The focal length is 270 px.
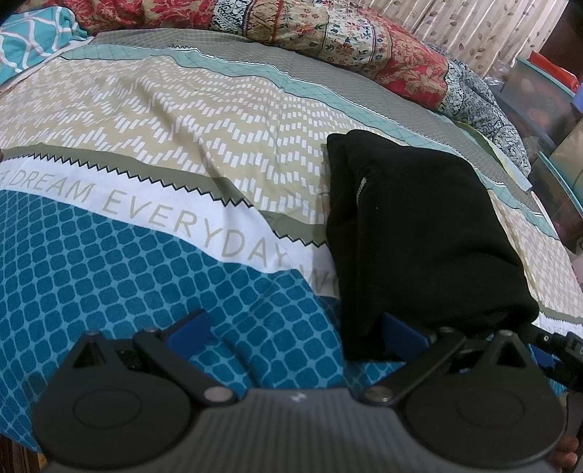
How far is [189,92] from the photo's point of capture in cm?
24.9

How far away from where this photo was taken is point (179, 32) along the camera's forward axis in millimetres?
378

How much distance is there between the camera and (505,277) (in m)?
0.16

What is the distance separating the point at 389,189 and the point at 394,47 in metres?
0.60

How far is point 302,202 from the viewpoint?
213mm

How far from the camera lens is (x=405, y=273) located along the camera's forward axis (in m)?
0.14

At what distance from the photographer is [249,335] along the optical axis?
0.436ft

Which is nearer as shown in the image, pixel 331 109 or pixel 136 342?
pixel 136 342

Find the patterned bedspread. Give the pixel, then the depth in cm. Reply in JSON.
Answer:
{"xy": [145, 145], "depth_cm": 18.2}

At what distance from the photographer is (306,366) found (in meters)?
0.13

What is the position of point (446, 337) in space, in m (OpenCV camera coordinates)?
(0.055, 0.032, 0.085)

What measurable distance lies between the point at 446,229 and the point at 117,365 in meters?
0.19

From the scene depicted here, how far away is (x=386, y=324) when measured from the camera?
0.409ft

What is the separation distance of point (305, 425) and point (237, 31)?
668 mm

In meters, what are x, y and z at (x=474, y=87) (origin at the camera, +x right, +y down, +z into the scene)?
(0.603, -0.556, 0.653)

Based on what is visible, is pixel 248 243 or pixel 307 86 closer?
pixel 248 243

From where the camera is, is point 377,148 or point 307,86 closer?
point 377,148

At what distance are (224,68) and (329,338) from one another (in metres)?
0.41
